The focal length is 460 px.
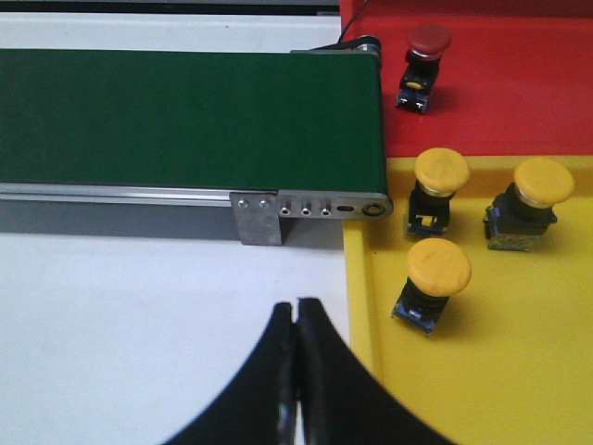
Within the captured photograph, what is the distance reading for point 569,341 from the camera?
320mm

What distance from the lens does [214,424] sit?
0.065 metres

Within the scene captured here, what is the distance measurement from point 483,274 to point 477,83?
0.222 metres

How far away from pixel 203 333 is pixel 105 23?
415 mm

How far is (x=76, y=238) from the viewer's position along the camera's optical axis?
38.3 centimetres

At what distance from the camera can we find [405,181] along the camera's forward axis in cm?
38.0

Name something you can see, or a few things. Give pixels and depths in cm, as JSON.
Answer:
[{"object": "green conveyor belt", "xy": [184, 116], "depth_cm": 35.9}, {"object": "red tray", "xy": [519, 82], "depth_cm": 47.2}, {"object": "yellow tray", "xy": [519, 388], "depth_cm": 30.3}]

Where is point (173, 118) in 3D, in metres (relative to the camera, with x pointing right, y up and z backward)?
(-0.094, 0.073, -0.358)

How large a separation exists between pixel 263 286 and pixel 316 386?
0.917ft

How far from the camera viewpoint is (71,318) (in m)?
0.344

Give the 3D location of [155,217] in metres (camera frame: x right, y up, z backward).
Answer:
(-0.119, -0.005, -0.393)

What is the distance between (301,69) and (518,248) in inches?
8.90

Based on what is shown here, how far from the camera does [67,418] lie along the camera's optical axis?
0.305 metres

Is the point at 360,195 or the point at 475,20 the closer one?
the point at 360,195

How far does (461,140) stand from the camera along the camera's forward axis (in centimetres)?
43.1

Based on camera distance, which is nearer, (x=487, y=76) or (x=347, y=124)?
(x=347, y=124)

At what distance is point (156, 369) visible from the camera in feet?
1.053

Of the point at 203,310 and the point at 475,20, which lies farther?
the point at 475,20
